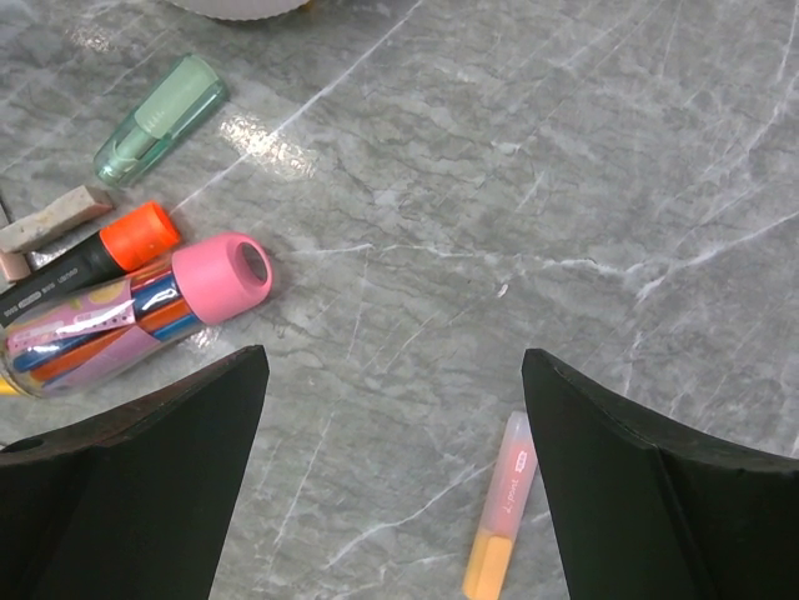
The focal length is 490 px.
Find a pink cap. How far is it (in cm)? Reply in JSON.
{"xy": [220, 286], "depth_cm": 24.3}
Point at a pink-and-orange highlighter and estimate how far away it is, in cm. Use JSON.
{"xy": [517, 463], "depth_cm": 28.8}
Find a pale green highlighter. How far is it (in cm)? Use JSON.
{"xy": [192, 90], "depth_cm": 26.1}
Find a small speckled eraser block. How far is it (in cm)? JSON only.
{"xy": [81, 205], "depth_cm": 25.5}
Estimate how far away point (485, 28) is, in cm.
28.3
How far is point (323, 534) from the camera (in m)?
0.30
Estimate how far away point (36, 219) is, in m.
0.25
